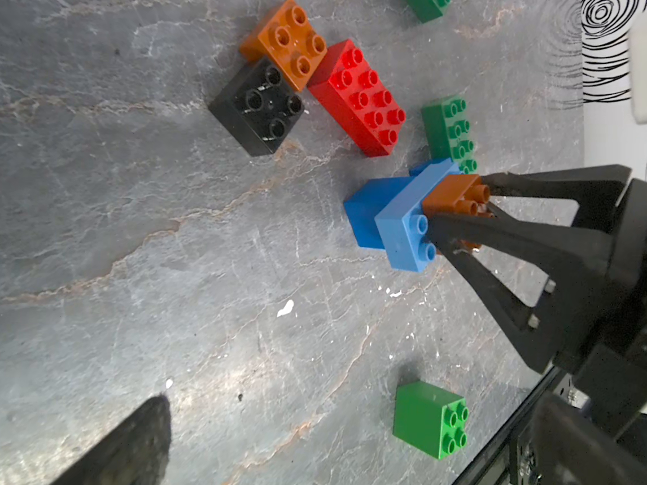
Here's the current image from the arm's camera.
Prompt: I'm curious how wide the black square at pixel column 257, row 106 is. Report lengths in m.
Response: 0.04 metres.

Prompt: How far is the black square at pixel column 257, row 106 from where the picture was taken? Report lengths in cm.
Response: 17 centimetres.

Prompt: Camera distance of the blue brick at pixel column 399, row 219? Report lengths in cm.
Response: 20 centimetres.

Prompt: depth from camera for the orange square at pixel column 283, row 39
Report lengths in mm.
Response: 183 millimetres.

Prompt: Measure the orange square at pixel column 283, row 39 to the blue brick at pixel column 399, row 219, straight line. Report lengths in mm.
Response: 102 millimetres.

